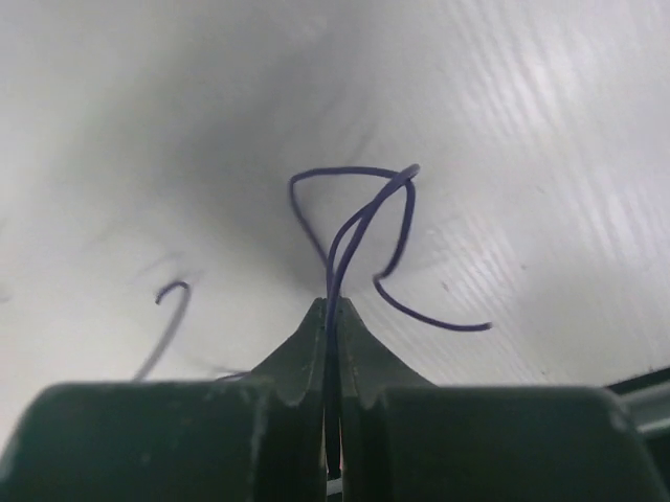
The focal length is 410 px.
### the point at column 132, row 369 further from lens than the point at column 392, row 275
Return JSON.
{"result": true}

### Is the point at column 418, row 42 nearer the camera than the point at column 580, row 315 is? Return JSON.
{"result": true}

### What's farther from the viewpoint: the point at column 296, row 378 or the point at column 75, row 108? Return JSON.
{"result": "point at column 75, row 108"}

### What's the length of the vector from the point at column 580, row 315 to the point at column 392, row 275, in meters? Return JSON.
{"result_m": 0.08}

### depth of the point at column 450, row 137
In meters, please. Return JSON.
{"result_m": 0.12}

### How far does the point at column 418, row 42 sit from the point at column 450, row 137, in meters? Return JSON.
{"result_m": 0.03}

